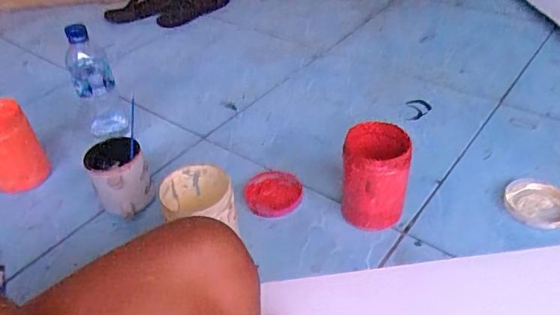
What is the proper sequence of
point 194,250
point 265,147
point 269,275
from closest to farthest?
1. point 194,250
2. point 269,275
3. point 265,147

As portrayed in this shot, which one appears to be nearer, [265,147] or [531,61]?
[265,147]

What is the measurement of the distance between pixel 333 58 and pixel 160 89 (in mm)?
378

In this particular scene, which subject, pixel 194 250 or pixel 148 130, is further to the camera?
pixel 148 130

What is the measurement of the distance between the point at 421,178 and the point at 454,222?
11.3 centimetres

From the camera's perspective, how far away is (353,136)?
61.8 cm

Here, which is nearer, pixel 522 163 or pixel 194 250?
pixel 194 250

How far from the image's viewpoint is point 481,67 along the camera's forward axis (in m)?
0.97

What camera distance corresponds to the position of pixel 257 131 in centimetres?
83.7

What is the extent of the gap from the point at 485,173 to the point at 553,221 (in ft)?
0.40

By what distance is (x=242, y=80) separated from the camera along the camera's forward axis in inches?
38.73

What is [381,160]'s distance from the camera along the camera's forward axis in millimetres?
579

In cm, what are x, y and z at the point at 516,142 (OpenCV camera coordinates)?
(39.7, -2.5, 77.9)

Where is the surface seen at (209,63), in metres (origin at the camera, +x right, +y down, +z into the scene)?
(-0.155, -0.208, 1.028)

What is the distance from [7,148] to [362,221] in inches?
20.99

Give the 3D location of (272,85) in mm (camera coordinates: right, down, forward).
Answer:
(-16, -144, 934)

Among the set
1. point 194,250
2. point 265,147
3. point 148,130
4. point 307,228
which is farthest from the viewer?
point 148,130

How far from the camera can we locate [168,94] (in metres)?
0.98

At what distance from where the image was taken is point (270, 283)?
594 mm

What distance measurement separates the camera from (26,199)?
2.426 ft

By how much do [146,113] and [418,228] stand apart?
56.9 centimetres

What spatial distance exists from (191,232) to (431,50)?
836mm

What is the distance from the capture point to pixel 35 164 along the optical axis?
2.286 feet
